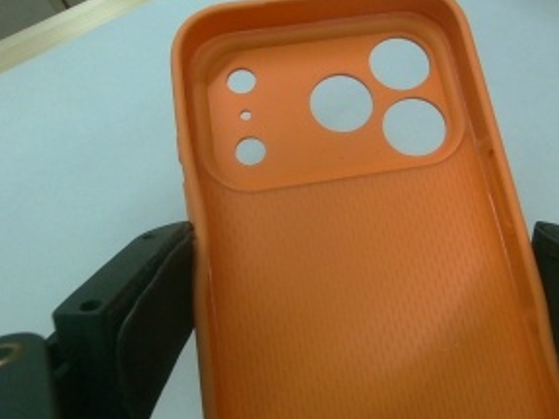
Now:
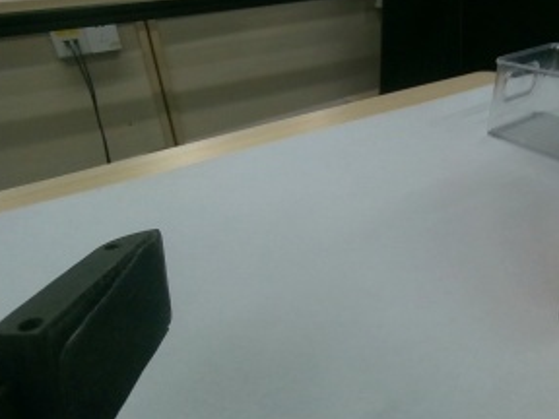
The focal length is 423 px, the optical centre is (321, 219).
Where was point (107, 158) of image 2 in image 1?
out of view
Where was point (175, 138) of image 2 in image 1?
[64, 0]
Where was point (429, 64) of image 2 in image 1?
out of view
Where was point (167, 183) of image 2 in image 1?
[11, 89]
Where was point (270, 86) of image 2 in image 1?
out of view
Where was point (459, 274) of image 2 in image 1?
hidden
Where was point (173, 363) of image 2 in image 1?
hidden
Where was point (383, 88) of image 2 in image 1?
out of view
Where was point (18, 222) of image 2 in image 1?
out of view
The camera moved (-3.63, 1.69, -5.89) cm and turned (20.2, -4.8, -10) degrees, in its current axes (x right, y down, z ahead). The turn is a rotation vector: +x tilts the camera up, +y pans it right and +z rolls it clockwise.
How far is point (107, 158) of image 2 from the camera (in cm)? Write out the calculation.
In image 1: out of view, so can't triangulate
Estimated depth ≈ 136.2 cm
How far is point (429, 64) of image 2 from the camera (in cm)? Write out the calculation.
In image 1: out of view, so can't triangulate
Estimated depth ≈ 138.2 cm
